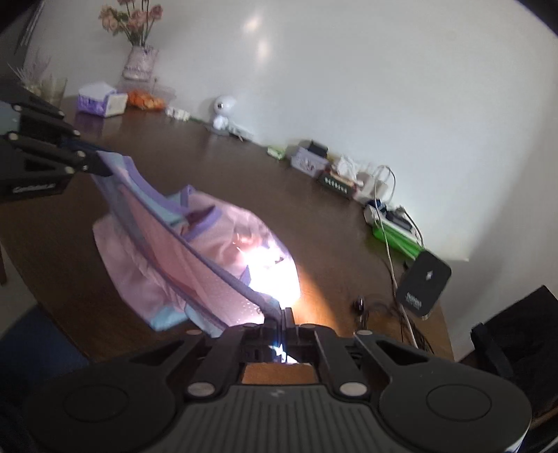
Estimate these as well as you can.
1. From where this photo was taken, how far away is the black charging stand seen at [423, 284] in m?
0.32 m
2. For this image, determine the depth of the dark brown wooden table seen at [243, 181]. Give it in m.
0.51 m
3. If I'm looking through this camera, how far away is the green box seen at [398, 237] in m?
0.56 m
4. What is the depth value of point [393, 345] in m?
0.08 m
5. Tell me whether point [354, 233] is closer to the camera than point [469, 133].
yes
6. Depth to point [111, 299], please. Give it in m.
0.19 m
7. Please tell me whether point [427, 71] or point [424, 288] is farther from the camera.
point [427, 71]
